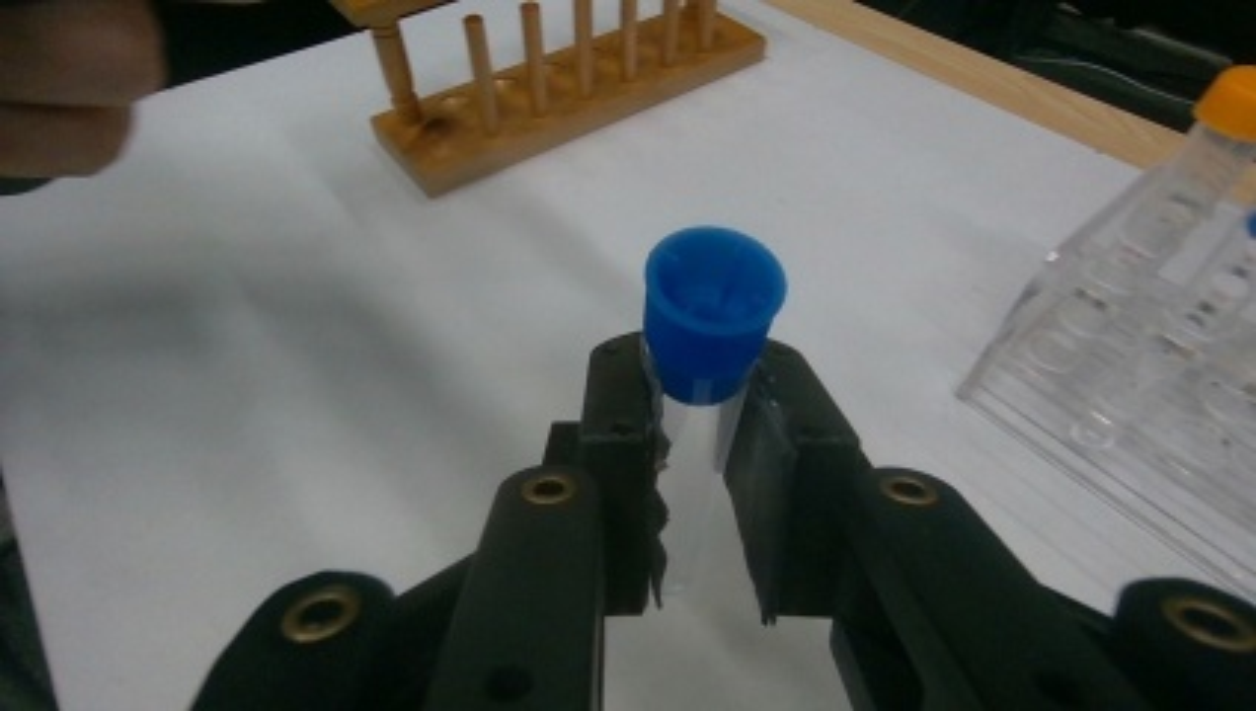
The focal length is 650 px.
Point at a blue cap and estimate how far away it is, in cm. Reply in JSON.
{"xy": [715, 312], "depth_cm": 7.0}
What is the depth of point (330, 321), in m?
0.277
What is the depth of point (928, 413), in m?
0.246
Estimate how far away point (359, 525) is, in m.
0.217
